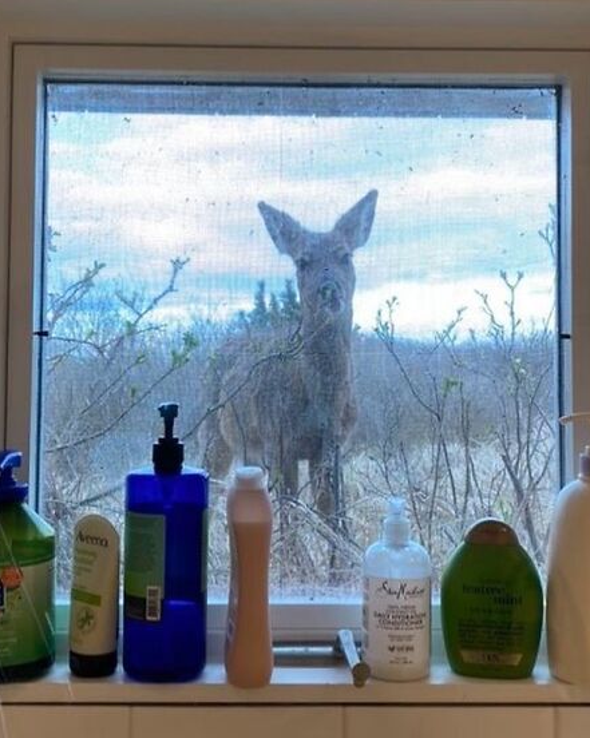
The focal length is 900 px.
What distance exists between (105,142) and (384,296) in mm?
378

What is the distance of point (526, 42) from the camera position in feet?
3.41

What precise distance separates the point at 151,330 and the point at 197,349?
0.06m

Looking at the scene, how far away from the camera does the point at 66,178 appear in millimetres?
1060

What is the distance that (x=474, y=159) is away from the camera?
1071 mm

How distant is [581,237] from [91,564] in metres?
0.66

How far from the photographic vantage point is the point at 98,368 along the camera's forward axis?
105 centimetres

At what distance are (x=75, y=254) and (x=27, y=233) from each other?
2.3 inches

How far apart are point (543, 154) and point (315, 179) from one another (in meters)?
0.28

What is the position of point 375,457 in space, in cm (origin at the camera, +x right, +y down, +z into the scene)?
(9, 10, 105)

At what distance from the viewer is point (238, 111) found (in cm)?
106

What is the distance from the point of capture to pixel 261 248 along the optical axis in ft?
3.47

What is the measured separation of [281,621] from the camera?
3.43ft

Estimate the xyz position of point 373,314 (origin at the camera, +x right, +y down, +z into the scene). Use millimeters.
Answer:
(93, -64, 1059)

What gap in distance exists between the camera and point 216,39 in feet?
3.37

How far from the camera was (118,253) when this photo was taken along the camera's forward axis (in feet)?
3.46

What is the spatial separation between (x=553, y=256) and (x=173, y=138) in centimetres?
47

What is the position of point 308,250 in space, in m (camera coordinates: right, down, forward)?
(0.02, -0.14, 1.06)
